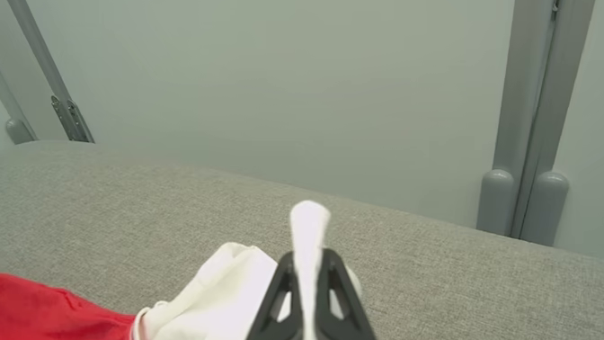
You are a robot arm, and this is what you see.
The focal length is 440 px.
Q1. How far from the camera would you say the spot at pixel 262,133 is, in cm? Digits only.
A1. 76.3

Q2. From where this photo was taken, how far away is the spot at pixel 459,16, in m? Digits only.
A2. 0.508

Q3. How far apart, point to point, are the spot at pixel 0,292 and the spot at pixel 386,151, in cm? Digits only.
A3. 50.6

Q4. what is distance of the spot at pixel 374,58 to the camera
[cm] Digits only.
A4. 58.5

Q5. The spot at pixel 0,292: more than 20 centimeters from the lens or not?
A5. Yes

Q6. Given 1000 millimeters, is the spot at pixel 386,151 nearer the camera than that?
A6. Yes

